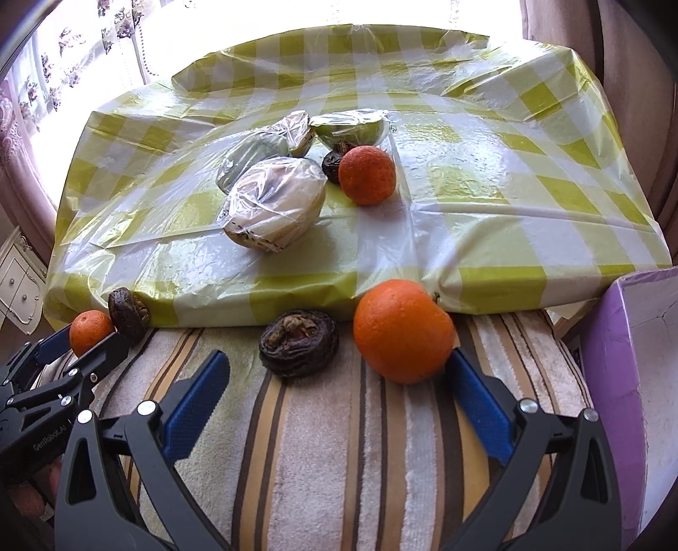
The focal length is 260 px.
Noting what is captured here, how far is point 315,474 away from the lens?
76 millimetres

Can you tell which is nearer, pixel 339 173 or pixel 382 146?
pixel 339 173

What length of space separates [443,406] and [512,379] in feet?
0.127

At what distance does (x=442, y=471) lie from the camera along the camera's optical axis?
0.070 metres

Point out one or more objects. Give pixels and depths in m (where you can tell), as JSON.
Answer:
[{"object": "dark shrivelled fruit", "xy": [298, 343], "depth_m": 0.110}, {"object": "purple box", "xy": [636, 360]}, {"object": "small orange", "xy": [366, 175], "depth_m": 0.146}]

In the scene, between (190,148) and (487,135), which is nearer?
(487,135)

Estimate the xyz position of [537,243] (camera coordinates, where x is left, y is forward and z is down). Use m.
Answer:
(-0.126, 0.129, -0.023)

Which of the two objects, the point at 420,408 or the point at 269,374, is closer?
the point at 420,408

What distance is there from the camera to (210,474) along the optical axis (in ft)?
0.247

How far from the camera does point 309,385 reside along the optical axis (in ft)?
0.356

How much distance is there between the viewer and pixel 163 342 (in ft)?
0.450

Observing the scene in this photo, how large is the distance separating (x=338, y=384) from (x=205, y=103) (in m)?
0.610

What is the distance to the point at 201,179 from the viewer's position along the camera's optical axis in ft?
0.812

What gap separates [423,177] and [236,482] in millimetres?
219

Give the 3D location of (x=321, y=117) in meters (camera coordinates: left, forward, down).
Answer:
(0.014, 0.192, -0.138)

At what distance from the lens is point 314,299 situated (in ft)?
0.426

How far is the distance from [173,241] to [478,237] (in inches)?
8.70

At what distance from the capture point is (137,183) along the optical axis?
0.302 m
